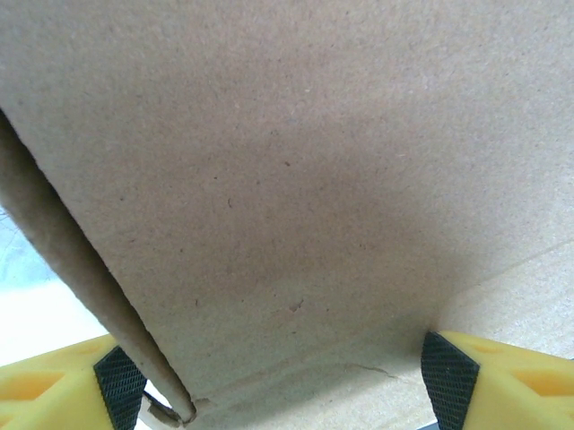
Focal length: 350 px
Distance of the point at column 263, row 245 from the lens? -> about 0.068 meters
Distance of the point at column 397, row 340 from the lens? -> about 0.093 meters
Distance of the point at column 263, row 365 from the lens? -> about 0.085 meters
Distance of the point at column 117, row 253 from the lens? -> about 0.064 meters
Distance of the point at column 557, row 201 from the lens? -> about 0.081 meters
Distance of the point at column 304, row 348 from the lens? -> about 0.086 meters
